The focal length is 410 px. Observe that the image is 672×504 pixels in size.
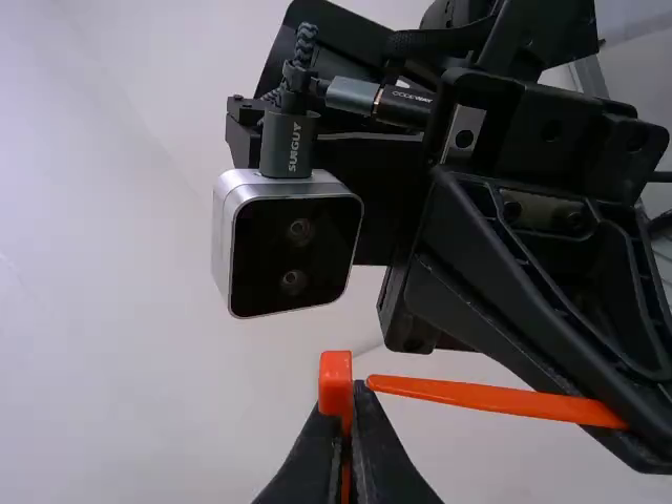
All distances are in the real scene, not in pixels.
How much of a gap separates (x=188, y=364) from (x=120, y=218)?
0.830 ft

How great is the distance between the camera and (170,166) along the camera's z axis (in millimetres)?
869

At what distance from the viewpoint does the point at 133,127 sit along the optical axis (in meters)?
0.810

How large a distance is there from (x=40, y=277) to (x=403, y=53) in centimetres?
48.4

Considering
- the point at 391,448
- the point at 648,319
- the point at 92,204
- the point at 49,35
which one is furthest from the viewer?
the point at 49,35

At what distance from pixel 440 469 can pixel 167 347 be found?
455mm

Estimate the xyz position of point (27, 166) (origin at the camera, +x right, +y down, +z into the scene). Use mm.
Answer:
(-413, -117, 529)

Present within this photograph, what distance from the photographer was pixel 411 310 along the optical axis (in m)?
0.135

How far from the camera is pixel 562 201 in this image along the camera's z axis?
0.397ft

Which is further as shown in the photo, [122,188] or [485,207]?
[122,188]

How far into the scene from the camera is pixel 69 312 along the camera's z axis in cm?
48.1

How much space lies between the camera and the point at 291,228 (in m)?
0.121

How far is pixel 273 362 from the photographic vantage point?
0.858 meters

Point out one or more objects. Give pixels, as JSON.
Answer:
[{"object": "red plastic cable tie", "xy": [471, 398]}]

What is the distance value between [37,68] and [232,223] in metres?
0.753

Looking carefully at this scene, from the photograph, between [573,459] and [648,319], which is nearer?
[648,319]

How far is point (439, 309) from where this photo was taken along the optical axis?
12.1 centimetres

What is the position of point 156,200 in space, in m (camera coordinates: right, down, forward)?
(-0.351, -0.105, 0.762)
